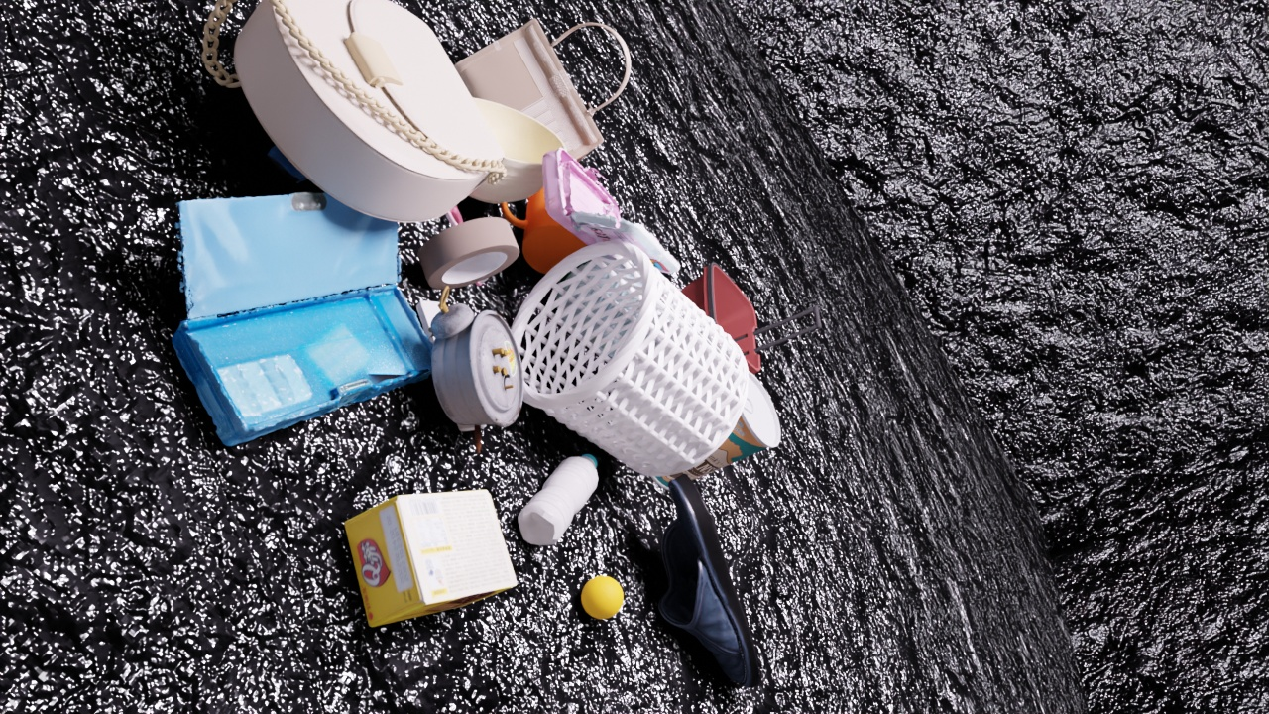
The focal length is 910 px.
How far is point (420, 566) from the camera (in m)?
0.67
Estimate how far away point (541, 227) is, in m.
1.03
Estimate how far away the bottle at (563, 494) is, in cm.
88.8
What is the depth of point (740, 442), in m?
1.05
